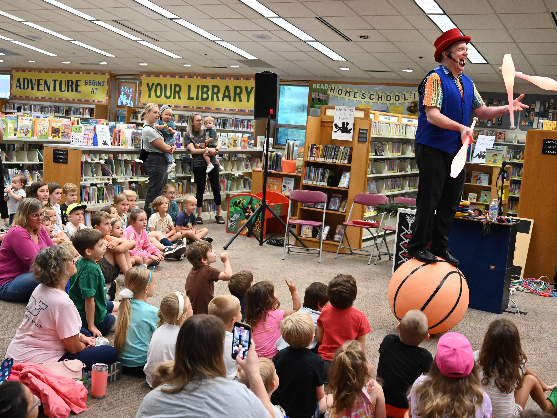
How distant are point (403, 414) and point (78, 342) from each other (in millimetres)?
1851

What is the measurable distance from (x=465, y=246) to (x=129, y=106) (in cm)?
1497

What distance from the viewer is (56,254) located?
9.82 ft

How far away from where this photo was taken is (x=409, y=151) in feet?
32.0

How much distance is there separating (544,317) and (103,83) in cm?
1660

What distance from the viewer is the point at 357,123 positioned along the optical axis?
24.6 ft

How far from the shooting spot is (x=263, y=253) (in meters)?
7.08

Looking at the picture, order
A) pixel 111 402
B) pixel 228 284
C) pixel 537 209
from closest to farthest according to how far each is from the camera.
pixel 111 402
pixel 228 284
pixel 537 209

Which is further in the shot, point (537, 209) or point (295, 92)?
point (295, 92)

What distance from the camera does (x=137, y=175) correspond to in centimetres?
874

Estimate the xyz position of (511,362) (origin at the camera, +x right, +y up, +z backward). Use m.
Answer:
(1.08, -0.71, -2.42)

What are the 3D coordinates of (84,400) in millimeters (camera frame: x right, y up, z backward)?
(-1069, -1055, -2872)

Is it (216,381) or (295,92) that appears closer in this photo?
(216,381)

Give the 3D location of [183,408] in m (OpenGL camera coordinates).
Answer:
(-0.30, -0.63, -1.64)

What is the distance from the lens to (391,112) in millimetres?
14056

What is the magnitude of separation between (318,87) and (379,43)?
5185 millimetres

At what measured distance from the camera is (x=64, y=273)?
299 centimetres

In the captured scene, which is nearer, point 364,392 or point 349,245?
point 364,392

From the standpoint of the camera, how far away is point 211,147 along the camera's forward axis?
896 cm

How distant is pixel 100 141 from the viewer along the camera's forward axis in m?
7.74

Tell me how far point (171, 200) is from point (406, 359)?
198 inches

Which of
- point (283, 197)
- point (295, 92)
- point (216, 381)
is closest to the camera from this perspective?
point (216, 381)

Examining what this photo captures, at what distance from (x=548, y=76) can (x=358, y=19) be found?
5558 millimetres
